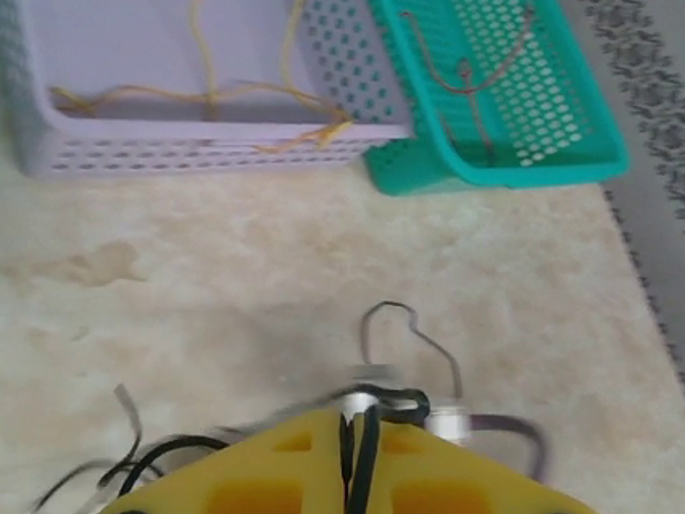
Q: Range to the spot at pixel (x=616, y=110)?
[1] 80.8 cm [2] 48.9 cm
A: 1
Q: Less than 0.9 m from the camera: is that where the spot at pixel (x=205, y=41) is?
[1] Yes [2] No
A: 1
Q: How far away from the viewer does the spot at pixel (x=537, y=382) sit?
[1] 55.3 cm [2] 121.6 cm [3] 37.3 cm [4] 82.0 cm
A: 1
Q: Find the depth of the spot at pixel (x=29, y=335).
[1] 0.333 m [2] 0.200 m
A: 1
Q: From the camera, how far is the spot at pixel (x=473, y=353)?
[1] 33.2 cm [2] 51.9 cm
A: 2
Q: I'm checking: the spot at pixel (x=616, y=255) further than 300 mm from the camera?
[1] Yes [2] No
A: 1
